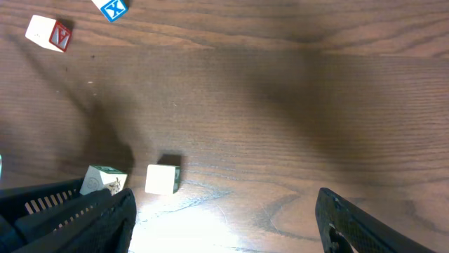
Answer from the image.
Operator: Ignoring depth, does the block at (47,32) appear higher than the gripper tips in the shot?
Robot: Yes.
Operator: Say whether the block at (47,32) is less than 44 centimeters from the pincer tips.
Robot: Yes.
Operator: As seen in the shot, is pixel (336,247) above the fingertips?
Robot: No.
